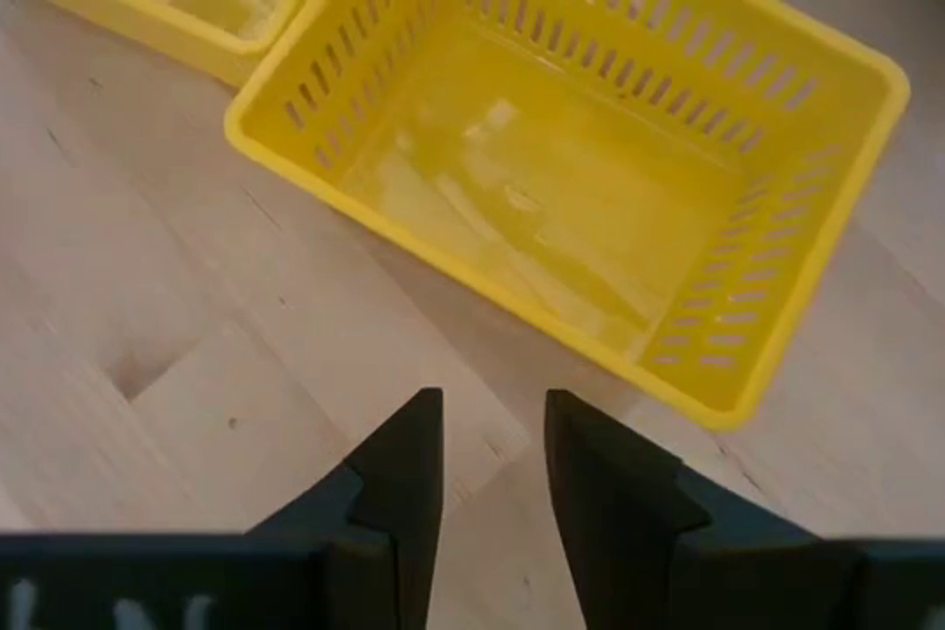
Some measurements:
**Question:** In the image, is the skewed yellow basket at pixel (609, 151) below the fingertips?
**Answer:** No.

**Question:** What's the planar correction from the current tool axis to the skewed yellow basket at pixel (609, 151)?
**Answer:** Move the gripper 47 millimeters to the right and 39 millimeters up.

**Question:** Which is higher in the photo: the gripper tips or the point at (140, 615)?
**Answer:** The gripper tips are higher in the photo.

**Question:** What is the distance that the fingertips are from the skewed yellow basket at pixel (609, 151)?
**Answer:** Estimated at 130 millimeters.

